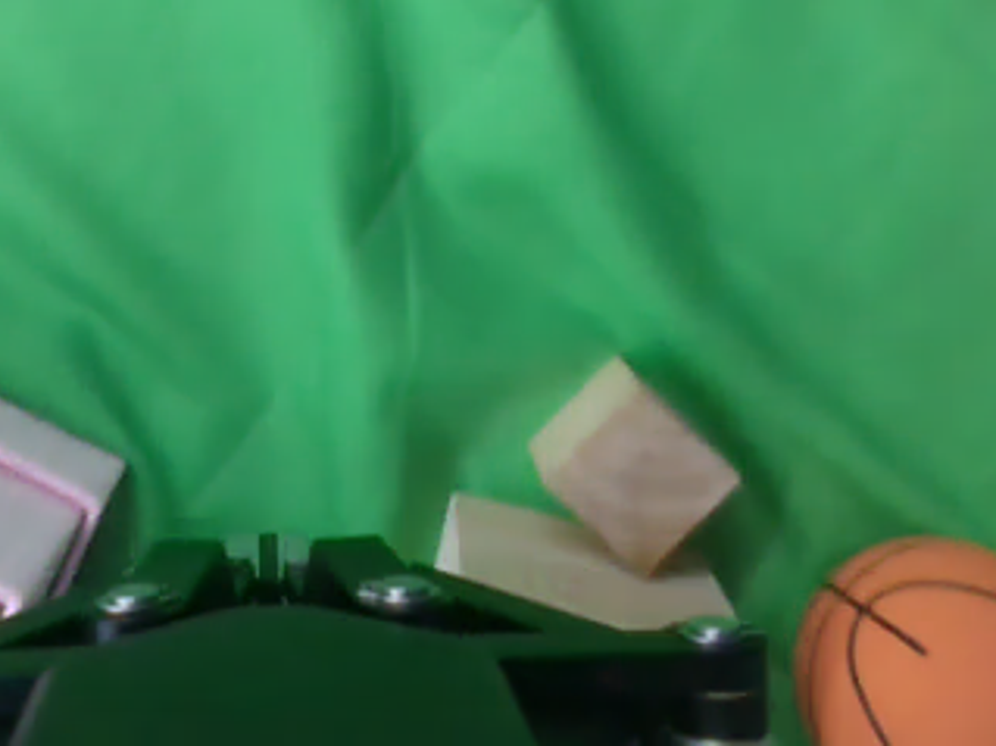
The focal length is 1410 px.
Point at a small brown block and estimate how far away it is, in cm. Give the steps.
Location: (641, 479)
Edge pixels: (566, 409), (692, 530)
Apparent size = √((692 - 566)² + (530 - 409)²) = 175 px
Actual size ≈ 3.7 cm
Depth = focal length · actual size / apparent size = 1410 · 3.7 / 175 = 29.8 cm
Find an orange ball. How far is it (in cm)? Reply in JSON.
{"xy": [941, 638], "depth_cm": 29.0}
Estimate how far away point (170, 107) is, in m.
0.333
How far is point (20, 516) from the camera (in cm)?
29.8
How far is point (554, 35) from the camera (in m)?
0.324
